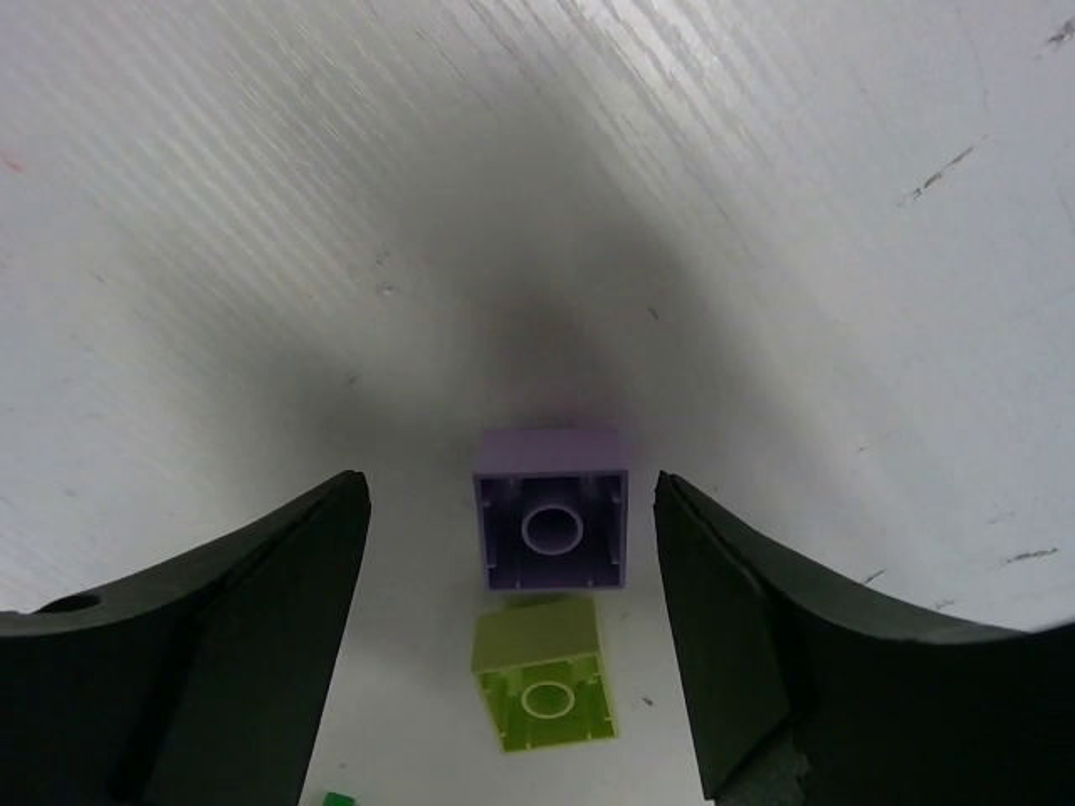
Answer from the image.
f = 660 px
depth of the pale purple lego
0.140 m.
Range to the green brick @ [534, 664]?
0.157 m.
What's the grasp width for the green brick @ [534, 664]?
0.031 m.
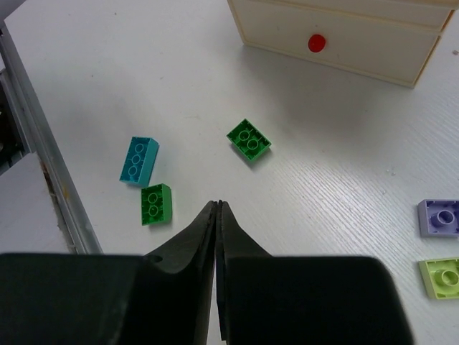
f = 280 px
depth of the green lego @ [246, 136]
0.343 m.
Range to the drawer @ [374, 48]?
0.289 m.
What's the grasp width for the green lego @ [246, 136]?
0.032 m.
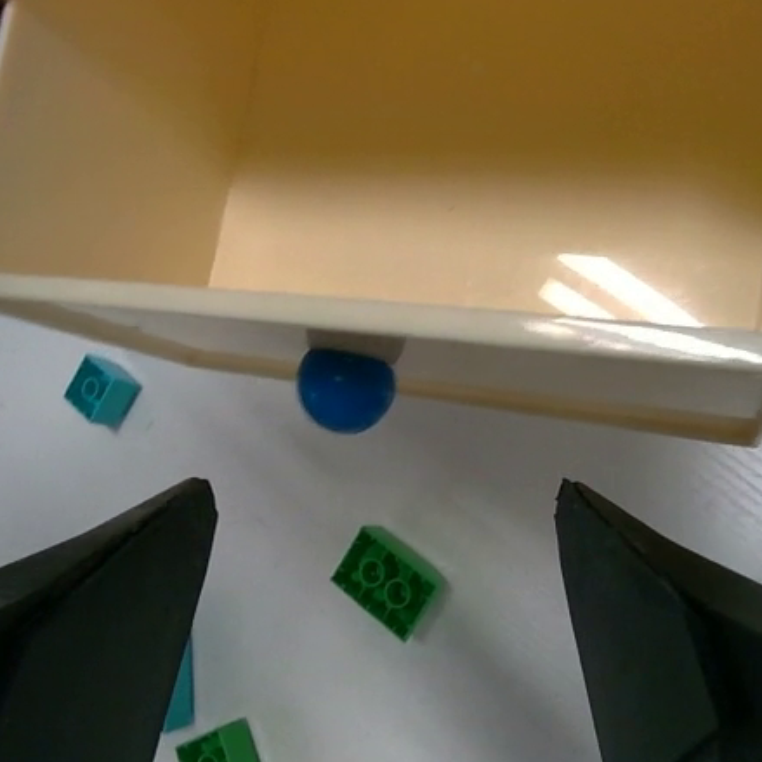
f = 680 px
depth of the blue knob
0.126 m.
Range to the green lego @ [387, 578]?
0.318 m.
